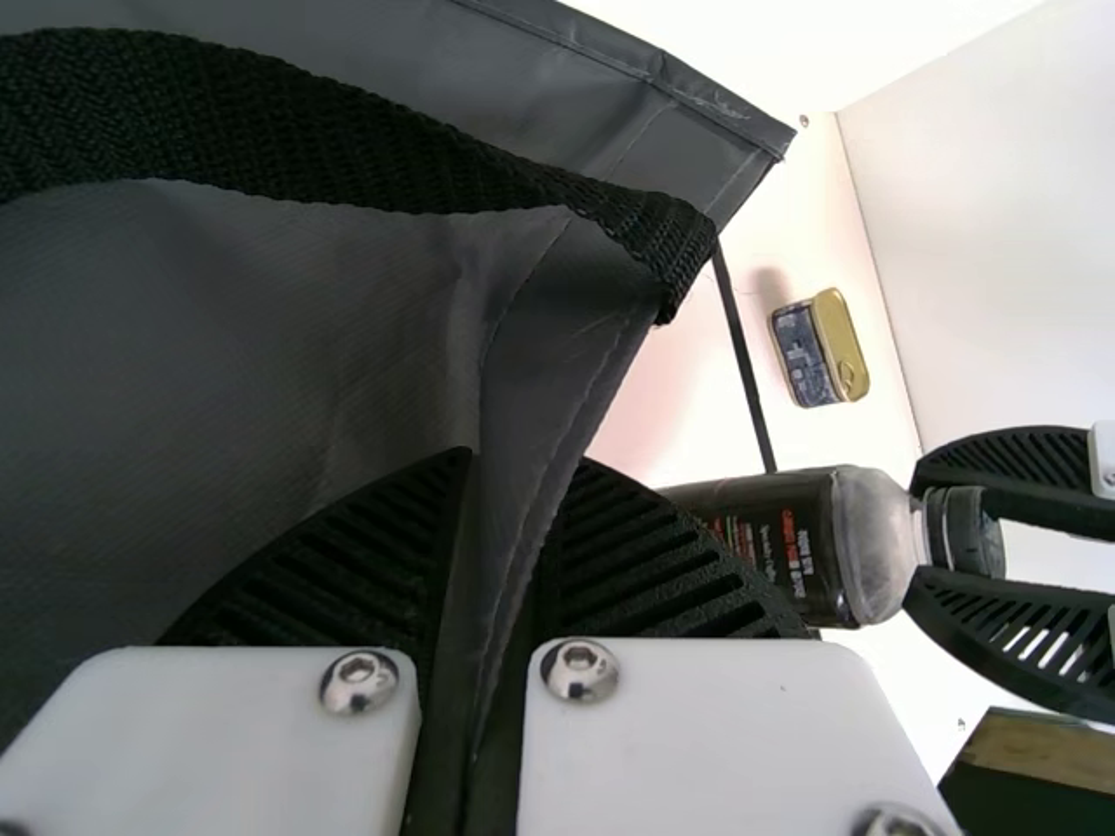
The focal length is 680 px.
I need the width of the tin located at (x=821, y=349).
Answer:
67 millimeters
Tell me how far into the scene the tin located at (x=821, y=349) sits, measured from the camera.
Answer:
550 millimeters
